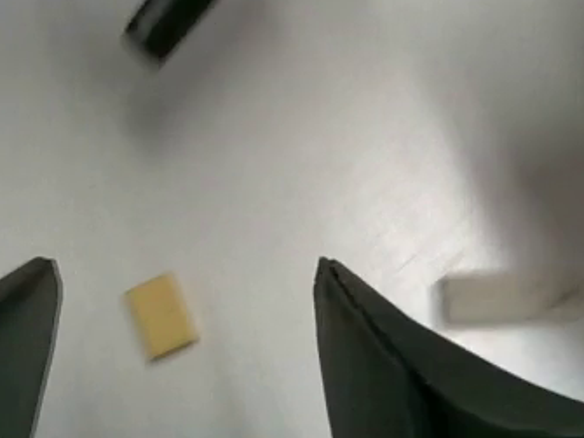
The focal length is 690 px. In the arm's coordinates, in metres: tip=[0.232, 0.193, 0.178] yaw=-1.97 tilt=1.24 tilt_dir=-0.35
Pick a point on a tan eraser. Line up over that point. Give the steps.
Tan eraser: pixel (157, 307)
Going straight down, the gripper lands at: (249, 362)
Error right in the picture ≈ -0.040 m
Error up in the picture ≈ 0.022 m
Picture right, in the arm's axes = (cos(yaw), sin(yaw)) = (cos(-1.97), sin(-1.97)) = (-0.389, -0.921)
Picture up, in the arm's axes = (-sin(yaw), cos(yaw)) = (0.921, -0.389)
Move = error right · picture right + error up · picture up = -0.040 · (-0.389, -0.921) + 0.022 · (0.921, -0.389) = (0.036, 0.028) m
Target = tip + move = (0.232, 0.193) + (0.036, 0.028) = (0.268, 0.221) m
Distance to move = √(0.036² + 0.028²) = 0.046 m
Lined up before the move (within 0.02 m)? 0.046 ≥ 0.02, so no
